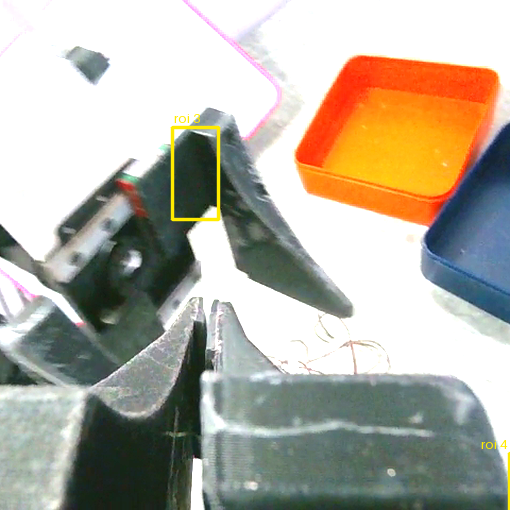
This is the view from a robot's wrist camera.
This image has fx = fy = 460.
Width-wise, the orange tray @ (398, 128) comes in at 7.5 inches.
